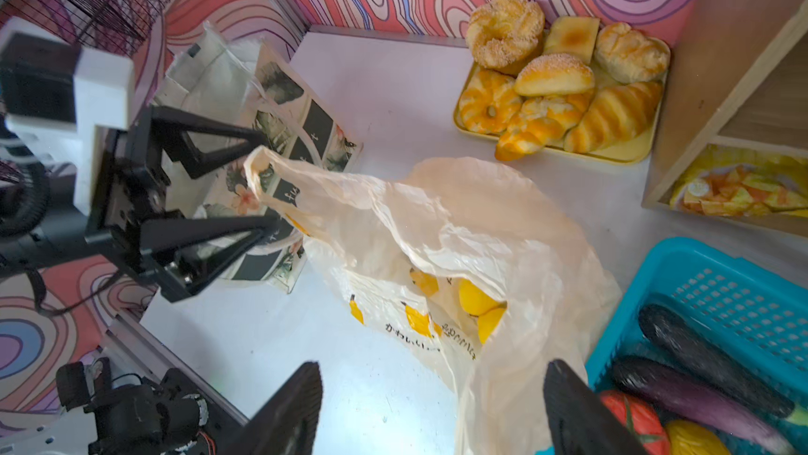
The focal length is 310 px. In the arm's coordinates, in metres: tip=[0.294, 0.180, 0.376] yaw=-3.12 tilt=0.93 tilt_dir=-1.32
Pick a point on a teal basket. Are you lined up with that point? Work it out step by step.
Teal basket: pixel (708, 281)
Going straight down, the gripper lands at: (507, 356)
Gap right in the image ~ 0.214 m
Gap up in the image ~ 0.066 m
Image right, in the arm's axes = (cos(yaw), sin(yaw)) = (cos(-3.12), sin(-3.12)) = (-1.000, -0.022)
Image up, in the arm's axes = (-sin(yaw), cos(yaw)) = (0.022, -1.000)
Move = gap right * image right + gap up * image up = 0.214 * (-1.000, -0.022) + 0.066 * (0.022, -1.000) = (-0.213, -0.071) m
Goal = tip + move = (0.294, 0.180) + (-0.213, -0.071) = (0.081, 0.109) m
Length of the move = sqrt((-0.213)**2 + (-0.071)**2) = 0.225 m
Lined up (within 0.02 m)? 0.225 >= 0.02, so no
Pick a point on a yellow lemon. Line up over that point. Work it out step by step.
Yellow lemon: pixel (476, 303)
Going straight down, the gripper lands at: (507, 356)
Gap right in the image ~ -0.032 m
Gap up in the image ~ 0.061 m
Image right, in the arm's axes = (cos(yaw), sin(yaw)) = (cos(-3.12), sin(-3.12)) = (-1.000, -0.022)
Image up, in the arm's axes = (-sin(yaw), cos(yaw)) = (0.022, -1.000)
Move = gap right * image right + gap up * image up = -0.032 * (-1.000, -0.022) + 0.061 * (0.022, -1.000) = (0.033, -0.060) m
Goal = tip + move = (0.294, 0.180) + (0.033, -0.060) = (0.327, 0.120) m
Length of the move = sqrt(0.033**2 + (-0.060)**2) = 0.068 m
Lined up before the move (within 0.02 m)? 0.068 >= 0.02, so no
